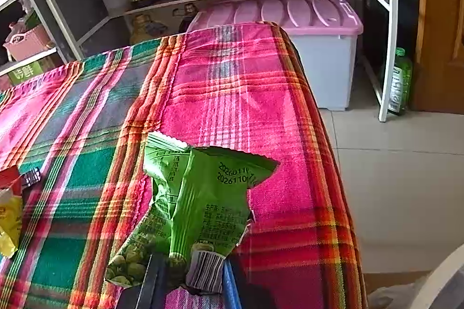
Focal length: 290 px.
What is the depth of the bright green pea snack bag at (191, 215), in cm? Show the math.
Real size ≈ 6.0 cm
Opposite edges: (170, 283), (214, 146)
Size in the image = sqrt((214 - 170)^2 + (283 - 146)^2) = 144 px
Distance from the camera = focal length * real size / size in the image = 290 * 6.0 / 144 = 12.1 cm
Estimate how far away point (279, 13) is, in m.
0.773
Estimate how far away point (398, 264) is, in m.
0.554
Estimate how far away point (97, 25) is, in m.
0.958
